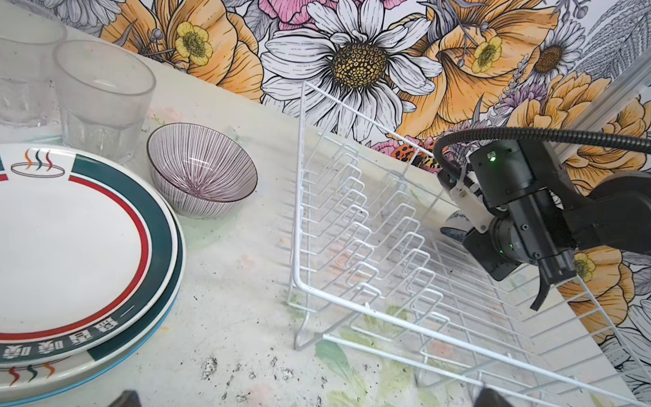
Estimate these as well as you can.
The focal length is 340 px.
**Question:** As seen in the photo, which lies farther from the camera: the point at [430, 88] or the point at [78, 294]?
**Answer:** the point at [430, 88]

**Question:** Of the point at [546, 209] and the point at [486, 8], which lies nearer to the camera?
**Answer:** the point at [546, 209]

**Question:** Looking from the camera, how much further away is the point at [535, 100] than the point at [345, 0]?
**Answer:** 213 mm

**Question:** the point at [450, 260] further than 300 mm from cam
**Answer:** yep

